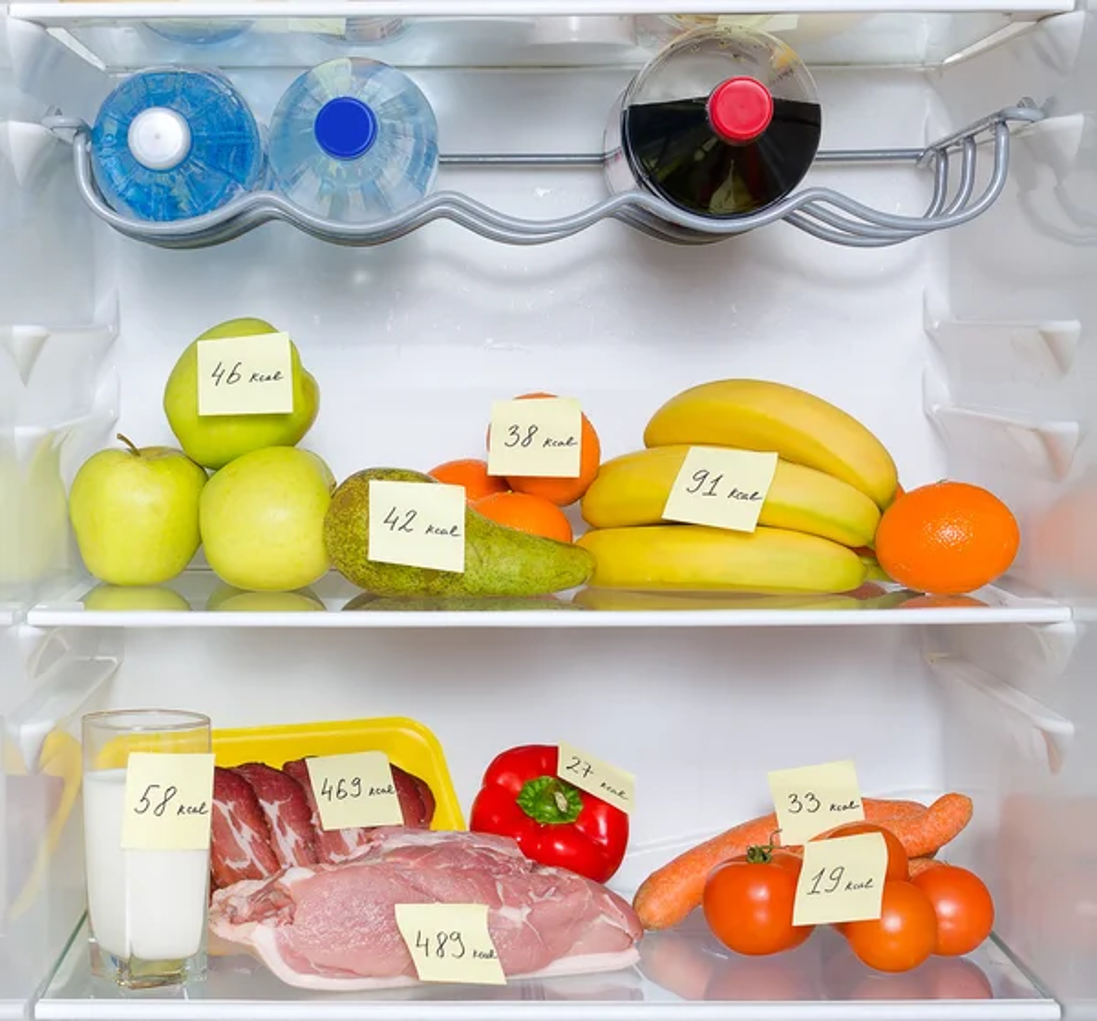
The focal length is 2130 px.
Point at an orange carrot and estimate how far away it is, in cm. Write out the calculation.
Pixel: (724, 846)
Edges: (633, 901), (915, 802)
Span in the image = sqrt((915 - 633)**2 + (901 - 802)**2) = 299 px
Actual span ~ 16.5 cm
Distance = focal length * actual span / span in the image = 2130 * 16.5 / 299 = 117.5 cm
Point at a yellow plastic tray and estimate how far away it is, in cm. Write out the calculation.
Pixel: (324, 741)
Edges: (112, 741), (445, 760)
Span in the image = sqrt((445 - 112)**2 + (760 - 741)**2) = 334 px
Actual span ~ 19.6 cm
Distance = focal length * actual span / span in the image = 2130 * 19.6 / 334 = 125.0 cm
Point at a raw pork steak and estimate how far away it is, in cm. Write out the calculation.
Pixel: (423, 871)
Edges: (211, 915), (631, 908)
Span in the image = sqrt((631 - 211)**2 + (915 - 908)**2) = 420 px
Actual span ~ 21.8 cm
Distance = focal length * actual span / span in the image = 2130 * 21.8 / 420 = 110.6 cm
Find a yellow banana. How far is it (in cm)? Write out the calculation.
Pixel: (781, 505)
Edges: (591, 487), (876, 509)
Span in the image = sqrt((876 - 591)**2 + (509 - 487)**2) = 286 px
Actual span ~ 15.2 cm
Distance = focal length * actual span / span in the image = 2130 * 15.2 / 286 = 113.2 cm
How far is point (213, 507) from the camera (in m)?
1.099
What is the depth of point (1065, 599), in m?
1.090
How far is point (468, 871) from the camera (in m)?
1.113
